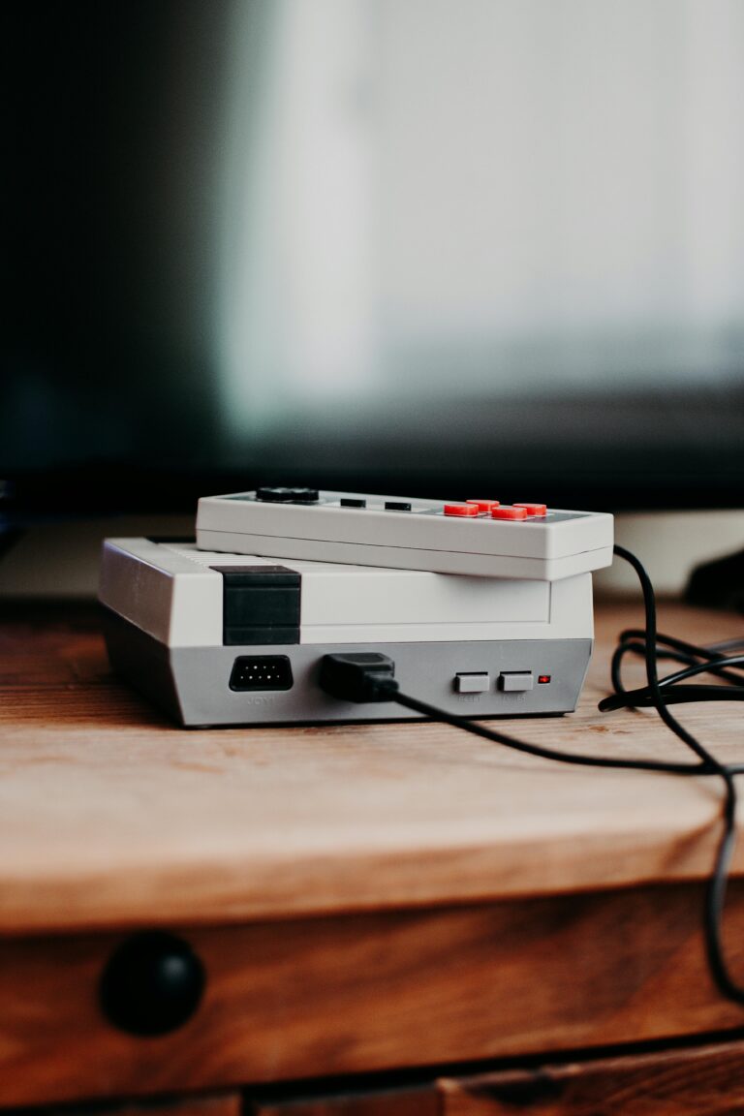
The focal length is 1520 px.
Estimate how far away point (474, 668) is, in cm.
47.6
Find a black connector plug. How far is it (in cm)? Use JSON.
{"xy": [358, 676], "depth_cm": 45.2}
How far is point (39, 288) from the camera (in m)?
0.64
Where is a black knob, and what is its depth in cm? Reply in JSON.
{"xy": [152, 983], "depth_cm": 37.3}
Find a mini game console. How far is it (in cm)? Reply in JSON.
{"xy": [324, 610], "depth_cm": 46.3}
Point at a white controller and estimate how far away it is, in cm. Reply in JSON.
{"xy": [407, 531], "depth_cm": 48.3}
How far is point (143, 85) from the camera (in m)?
0.65
